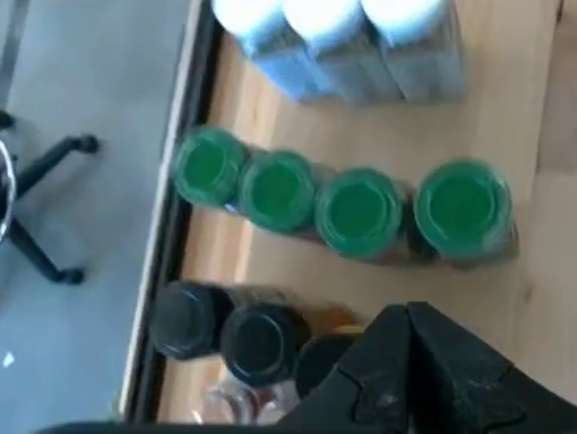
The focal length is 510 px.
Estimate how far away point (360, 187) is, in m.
0.252
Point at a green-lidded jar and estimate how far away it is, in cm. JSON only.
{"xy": [462, 201], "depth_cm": 23.7}
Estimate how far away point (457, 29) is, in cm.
29.5
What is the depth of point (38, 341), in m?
1.522
